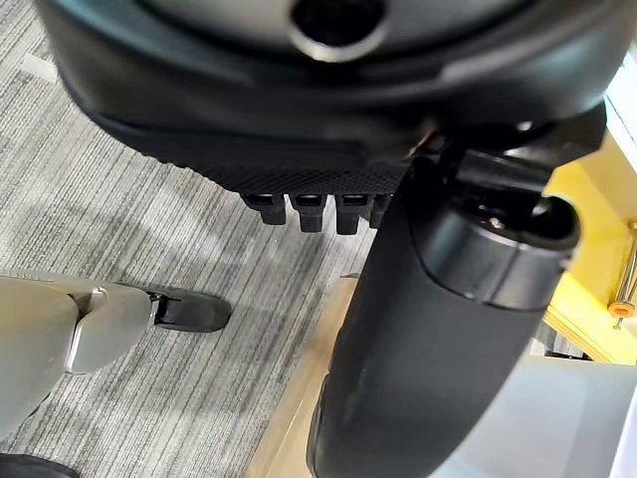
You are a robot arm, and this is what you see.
> Give an estimate of the distance between the spot at pixel x=183, y=352 and the spot at pixel x=442, y=294.
Options: 37.3 centimeters | 52.3 centimeters
52.3 centimeters
> Please report the distance between the lens and the spot at pixel x=554, y=415.
Options: 21.6 centimeters | 12.9 centimeters
21.6 centimeters
> Looking at this photo, is the spot at pixel x=389, y=180 farther from the camera than the spot at pixel x=399, y=190?
Options: No | Yes
Yes
> Tell me the distance from the viewpoint to the spot at pixel x=183, y=352.
Options: 71.0 centimeters | 48.6 centimeters
48.6 centimeters
